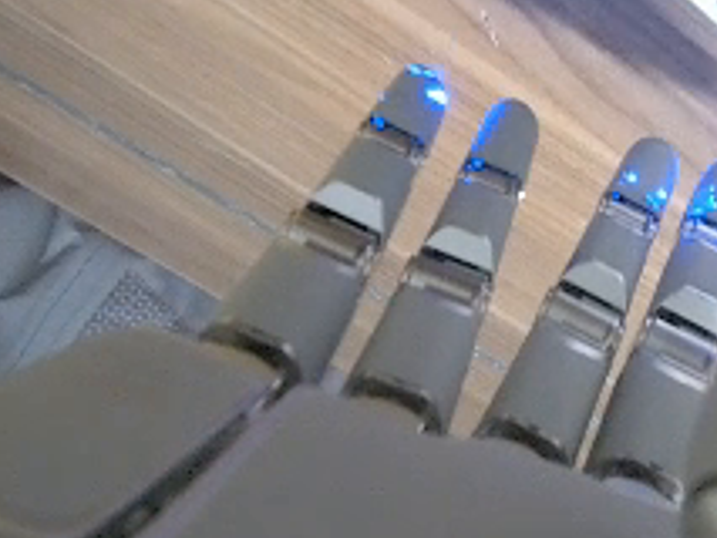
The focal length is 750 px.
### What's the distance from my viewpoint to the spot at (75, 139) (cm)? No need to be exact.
54 cm

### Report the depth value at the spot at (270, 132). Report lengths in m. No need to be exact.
0.37 m

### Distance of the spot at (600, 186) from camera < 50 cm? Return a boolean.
True

